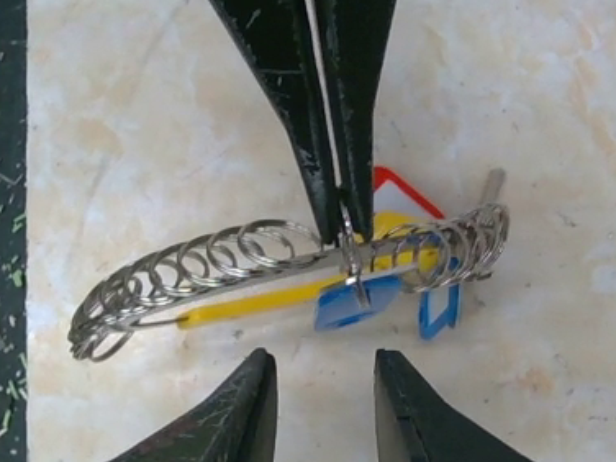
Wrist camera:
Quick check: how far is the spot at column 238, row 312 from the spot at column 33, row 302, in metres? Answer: about 0.083 metres
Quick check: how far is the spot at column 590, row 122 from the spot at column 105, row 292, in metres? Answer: about 0.220 metres
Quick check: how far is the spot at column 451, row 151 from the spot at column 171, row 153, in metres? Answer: about 0.121 metres
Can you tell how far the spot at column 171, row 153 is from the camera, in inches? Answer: about 11.0 inches
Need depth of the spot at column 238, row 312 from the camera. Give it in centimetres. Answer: about 26.5 centimetres
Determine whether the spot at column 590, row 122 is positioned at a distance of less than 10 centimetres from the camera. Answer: no
